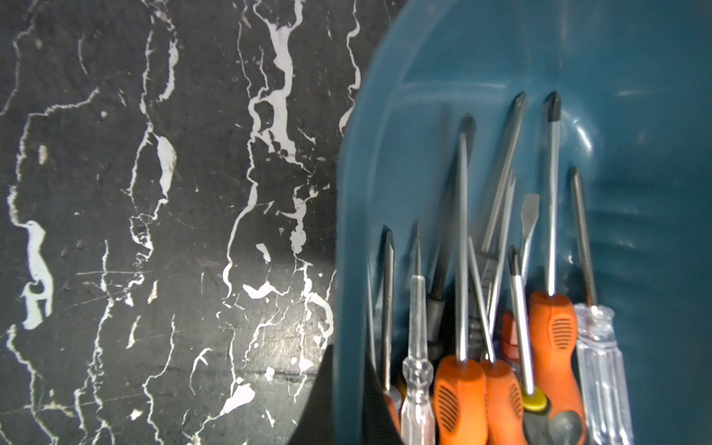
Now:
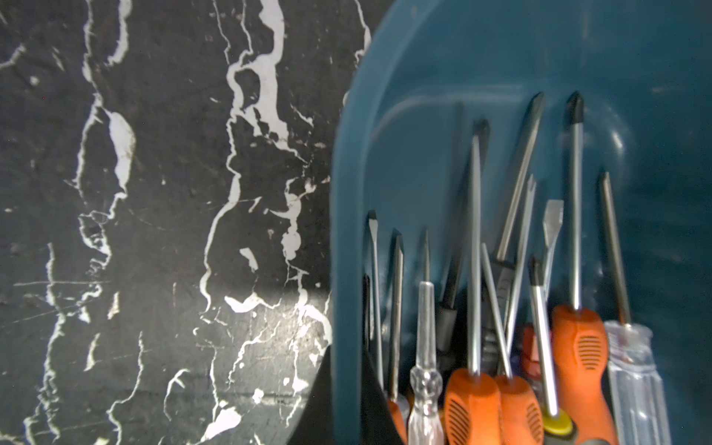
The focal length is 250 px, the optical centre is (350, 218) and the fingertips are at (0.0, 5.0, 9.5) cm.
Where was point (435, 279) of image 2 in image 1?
[424, 273]
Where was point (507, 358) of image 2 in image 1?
[490, 343]
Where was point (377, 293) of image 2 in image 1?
[369, 287]
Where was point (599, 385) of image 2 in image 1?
[570, 363]
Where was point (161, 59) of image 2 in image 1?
[199, 96]
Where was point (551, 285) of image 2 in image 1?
[528, 274]
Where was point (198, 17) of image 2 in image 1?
[227, 64]
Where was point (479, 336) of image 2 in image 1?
[466, 325]
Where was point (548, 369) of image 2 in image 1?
[525, 351]
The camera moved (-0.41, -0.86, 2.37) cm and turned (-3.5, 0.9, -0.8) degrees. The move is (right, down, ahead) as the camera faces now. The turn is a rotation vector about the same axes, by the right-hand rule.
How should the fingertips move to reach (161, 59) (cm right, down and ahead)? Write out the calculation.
In image 1: (199, 96)
Lens distortion: small
Corrected for the turn = (199, 96) rotated by (3.5, -0.9, 0.8) degrees = (190, 73)
Parallax in x = 190 - 161 = 29 px
Pixels from centre = 190 - 350 = -160 px
Depth = (focal length × move right - pixels from centre × move ahead) / parallax = (250 × (-0.41) - (-160) × 2.37) / 29 = (-102.5 - (-379.2)) / 29 = 276.7 / 29 = 9.5 cm
Right of the camera ≈ -7.2 cm
Down from the camera ≈ -5.7 cm
From the fingertips = (right, down, depth) - fingertips = (-7.2, -5.7, 9.5) - (0.0, 5.0, 9.5) = (-7.2, -10.7, 0.0) cm
Would closing now pinch that exact spot? no
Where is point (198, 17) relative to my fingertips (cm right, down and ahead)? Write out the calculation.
In image 1: (227, 64)
Lens distortion: small
Corrected for the turn = (227, 64) rotated by (3.5, -0.9, 0.8) degrees = (219, 39)
Parallax in y = 39 - 17 = 22 px
Pixels from centre = 39 - 218 = -179 px
Depth = (focal length × move down - pixels from centre × move ahead) / parallax = (250 × (-0.86) - (-179) × 2.37) / 22 = (-215 - (-424.23)) / 22 = 209.23 / 22 = 9.5 cm
Right of the camera ≈ -5.8 cm
Down from the camera ≈ -7.2 cm
From the fingertips = (right, down, depth) - fingertips = (-5.8, -7.2, 9.5) - (0.0, 5.0, 9.5) = (-5.8, -12.2, 0.0) cm
Would closing now pinch that exact spot? no
